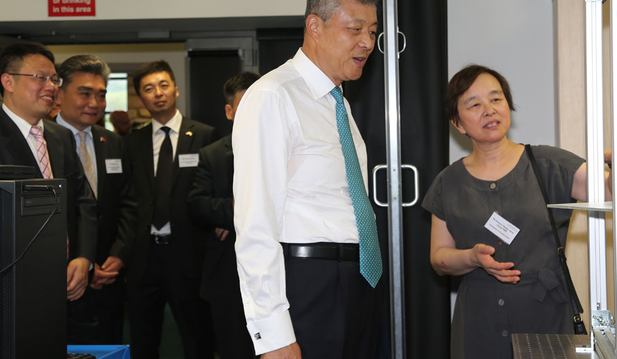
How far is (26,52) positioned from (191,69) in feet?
7.75

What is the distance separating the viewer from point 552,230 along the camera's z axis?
2134mm

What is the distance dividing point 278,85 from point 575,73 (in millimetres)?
2010

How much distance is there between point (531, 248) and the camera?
7.01 ft

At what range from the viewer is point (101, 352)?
207 centimetres

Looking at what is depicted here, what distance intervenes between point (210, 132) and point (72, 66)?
85 centimetres

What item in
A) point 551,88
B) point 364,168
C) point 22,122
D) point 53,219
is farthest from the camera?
point 551,88

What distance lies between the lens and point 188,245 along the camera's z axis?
3.72m

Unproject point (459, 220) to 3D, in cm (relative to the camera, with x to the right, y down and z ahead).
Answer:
(52, 14, 227)

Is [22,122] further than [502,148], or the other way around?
[22,122]

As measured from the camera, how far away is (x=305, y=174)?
1.76 meters

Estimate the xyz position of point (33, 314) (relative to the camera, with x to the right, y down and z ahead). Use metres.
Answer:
(-0.66, 0.33, 1.65)

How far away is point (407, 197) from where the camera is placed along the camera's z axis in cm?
320

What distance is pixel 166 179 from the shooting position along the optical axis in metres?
3.87

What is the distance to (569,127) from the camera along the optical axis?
125 inches

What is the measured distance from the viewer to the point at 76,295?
2.96m

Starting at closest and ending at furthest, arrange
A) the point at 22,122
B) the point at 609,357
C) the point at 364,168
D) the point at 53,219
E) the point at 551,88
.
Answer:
1. the point at 609,357
2. the point at 53,219
3. the point at 364,168
4. the point at 22,122
5. the point at 551,88

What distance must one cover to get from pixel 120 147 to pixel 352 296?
7.99ft

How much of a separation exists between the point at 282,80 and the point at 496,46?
2.27 metres

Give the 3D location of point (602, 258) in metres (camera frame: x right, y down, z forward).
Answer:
(0.75, 0.20, 1.67)

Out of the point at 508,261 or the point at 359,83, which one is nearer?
the point at 508,261

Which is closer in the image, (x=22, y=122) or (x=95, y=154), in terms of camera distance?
(x=22, y=122)

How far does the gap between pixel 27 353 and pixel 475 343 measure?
4.40 feet
